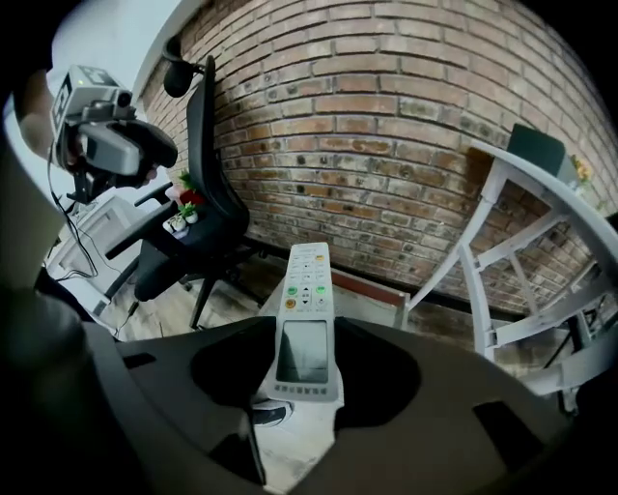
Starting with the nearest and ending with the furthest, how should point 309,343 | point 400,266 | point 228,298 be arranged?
point 309,343 → point 400,266 → point 228,298

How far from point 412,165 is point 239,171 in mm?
728

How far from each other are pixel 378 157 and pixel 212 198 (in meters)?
0.552

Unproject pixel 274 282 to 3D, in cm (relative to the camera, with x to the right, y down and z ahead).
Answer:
(-19.7, 21.7, 86.1)

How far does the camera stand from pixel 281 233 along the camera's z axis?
0.833 m

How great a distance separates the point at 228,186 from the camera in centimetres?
57.5

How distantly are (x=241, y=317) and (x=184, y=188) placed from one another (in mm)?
868

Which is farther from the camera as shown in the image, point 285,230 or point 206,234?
point 285,230

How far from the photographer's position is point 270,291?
0.823m

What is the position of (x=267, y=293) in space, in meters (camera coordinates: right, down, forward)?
(-0.229, 0.271, 0.817)

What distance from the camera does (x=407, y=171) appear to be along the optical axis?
362mm

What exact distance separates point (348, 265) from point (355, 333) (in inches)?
28.35

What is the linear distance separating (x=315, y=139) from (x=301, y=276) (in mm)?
484

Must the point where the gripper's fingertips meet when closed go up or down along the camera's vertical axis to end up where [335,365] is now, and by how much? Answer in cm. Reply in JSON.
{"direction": "down", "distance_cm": 2.5}

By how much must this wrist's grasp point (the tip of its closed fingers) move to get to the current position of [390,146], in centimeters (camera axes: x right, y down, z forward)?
(24.7, -34.3, 23.4)

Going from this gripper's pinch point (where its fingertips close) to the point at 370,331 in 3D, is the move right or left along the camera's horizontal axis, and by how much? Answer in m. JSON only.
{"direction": "right", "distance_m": 0.040}

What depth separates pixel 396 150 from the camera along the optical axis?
34.0cm

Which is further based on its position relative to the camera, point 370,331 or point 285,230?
point 285,230

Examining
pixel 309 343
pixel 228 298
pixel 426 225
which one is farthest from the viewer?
pixel 228 298

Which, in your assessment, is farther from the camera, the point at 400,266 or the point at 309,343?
the point at 400,266

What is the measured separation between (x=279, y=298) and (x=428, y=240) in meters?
0.567

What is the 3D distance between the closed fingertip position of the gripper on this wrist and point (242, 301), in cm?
80.5

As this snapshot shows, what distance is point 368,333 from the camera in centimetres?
6.7

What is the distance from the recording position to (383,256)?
0.619 metres

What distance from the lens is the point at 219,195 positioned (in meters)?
0.461

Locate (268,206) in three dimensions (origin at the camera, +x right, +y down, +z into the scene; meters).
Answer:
(-0.197, -0.209, 0.728)

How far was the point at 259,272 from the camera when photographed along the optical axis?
3.032 feet
